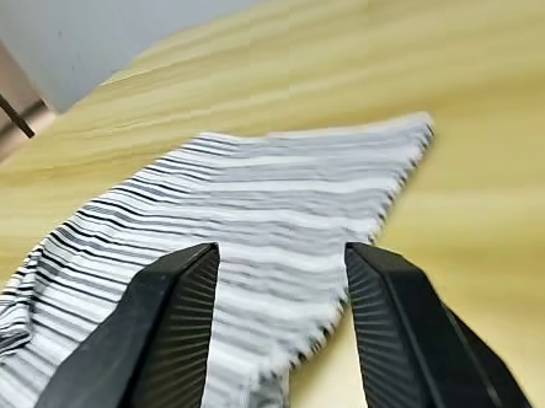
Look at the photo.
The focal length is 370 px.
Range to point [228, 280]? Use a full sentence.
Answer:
In this image, the depth of point [228, 280] is roughly 256 mm.
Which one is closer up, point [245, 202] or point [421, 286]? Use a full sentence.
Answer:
Out of point [245, 202] and point [421, 286], closest to the camera is point [421, 286].
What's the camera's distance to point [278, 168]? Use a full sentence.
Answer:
Looking through the camera, point [278, 168] is about 329 mm away.
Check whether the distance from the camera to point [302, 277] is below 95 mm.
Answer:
no
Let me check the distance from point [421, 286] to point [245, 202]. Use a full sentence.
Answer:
Going straight from point [421, 286] to point [245, 202] covers 251 mm.
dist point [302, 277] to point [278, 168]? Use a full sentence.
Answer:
Measured point to point, point [302, 277] and point [278, 168] are 127 mm apart.
